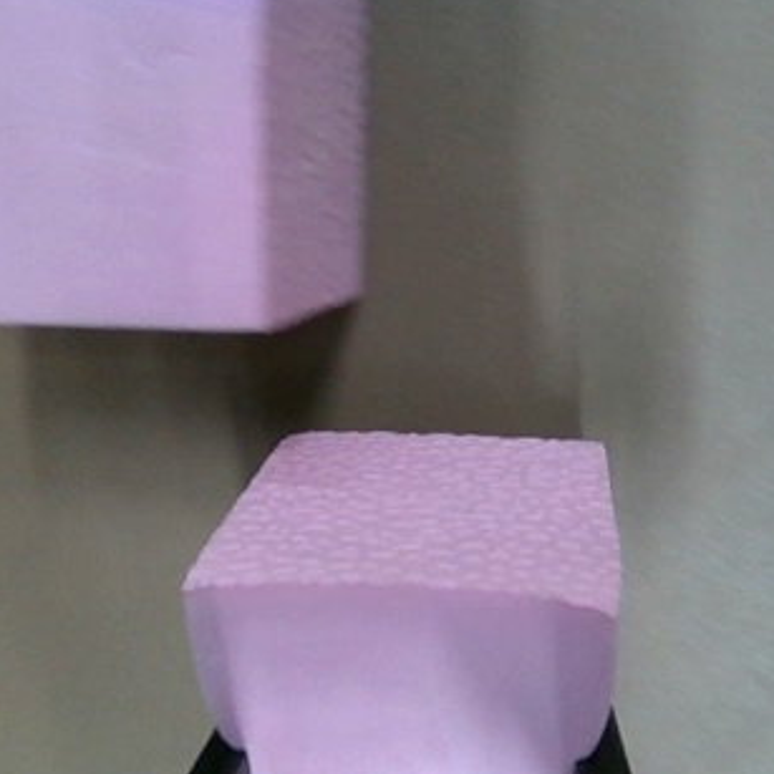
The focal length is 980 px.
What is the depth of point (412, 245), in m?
0.197
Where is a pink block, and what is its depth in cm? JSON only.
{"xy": [404, 601], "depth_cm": 13.4}
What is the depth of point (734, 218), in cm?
18.9
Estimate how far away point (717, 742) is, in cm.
21.1
